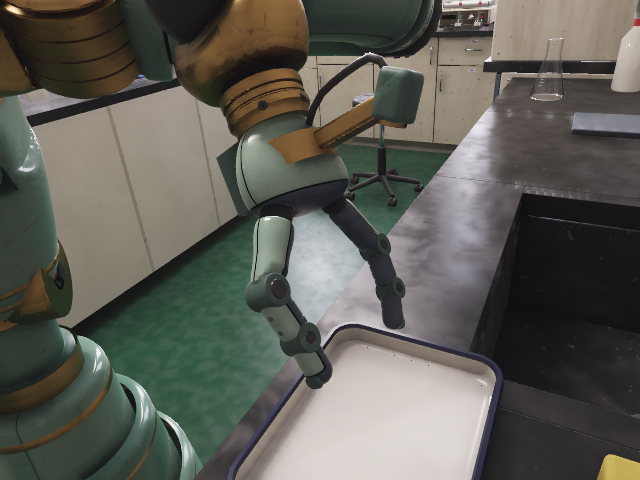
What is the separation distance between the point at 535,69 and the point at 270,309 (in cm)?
157.5

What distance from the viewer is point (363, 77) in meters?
3.306

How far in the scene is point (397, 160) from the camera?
3274 mm

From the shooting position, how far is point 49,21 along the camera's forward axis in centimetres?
32.8

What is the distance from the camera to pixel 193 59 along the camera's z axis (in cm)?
18.7

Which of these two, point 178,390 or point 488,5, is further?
point 488,5

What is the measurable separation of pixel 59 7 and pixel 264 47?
0.782ft

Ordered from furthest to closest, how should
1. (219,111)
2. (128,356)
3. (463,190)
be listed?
(219,111), (128,356), (463,190)

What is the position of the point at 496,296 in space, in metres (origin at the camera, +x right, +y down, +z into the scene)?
(0.203, 0.065, 0.529)

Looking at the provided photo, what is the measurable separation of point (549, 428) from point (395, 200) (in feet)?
7.503

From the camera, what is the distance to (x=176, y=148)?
1.967m

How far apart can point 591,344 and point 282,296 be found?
669mm

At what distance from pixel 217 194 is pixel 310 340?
216.2cm

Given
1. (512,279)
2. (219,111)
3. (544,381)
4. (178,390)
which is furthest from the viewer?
(219,111)

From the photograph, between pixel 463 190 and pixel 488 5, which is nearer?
pixel 463 190

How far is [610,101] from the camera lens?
1.114 m

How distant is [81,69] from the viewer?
0.365 meters

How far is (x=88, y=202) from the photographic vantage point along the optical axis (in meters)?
1.639

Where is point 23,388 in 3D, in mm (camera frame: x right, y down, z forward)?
(-327, 164, 508)

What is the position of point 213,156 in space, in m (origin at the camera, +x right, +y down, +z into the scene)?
(-0.506, -0.396, 2.185)

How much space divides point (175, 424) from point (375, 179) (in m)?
2.147

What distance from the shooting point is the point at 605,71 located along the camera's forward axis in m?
1.377

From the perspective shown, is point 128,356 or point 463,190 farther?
point 128,356
